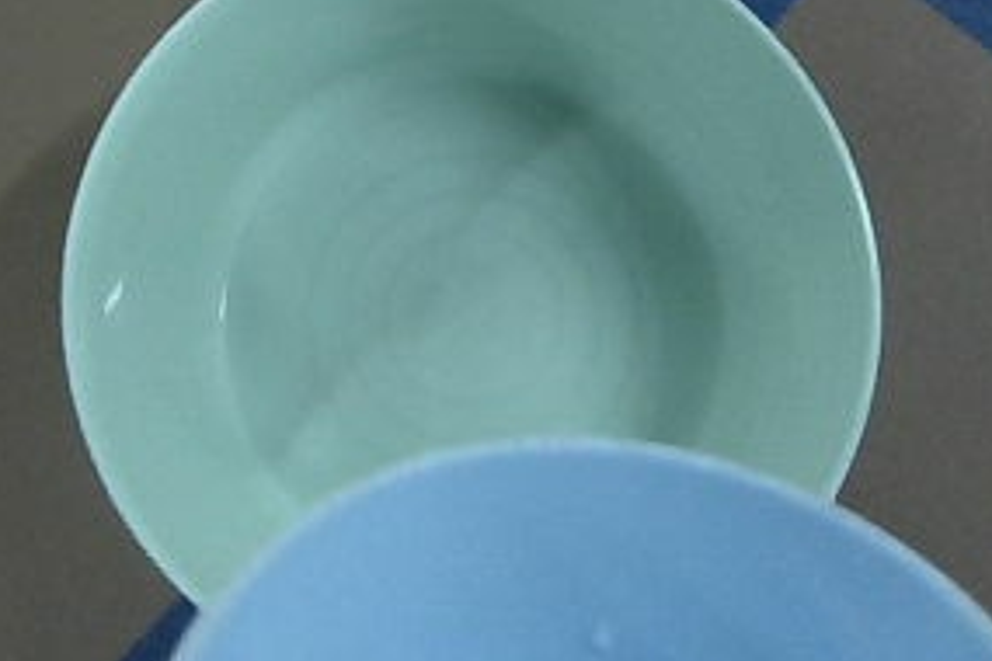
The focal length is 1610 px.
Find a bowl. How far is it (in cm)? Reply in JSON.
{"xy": [468, 175], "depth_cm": 27.7}
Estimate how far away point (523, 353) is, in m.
0.268
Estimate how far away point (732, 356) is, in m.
0.257
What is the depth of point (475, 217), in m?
0.275
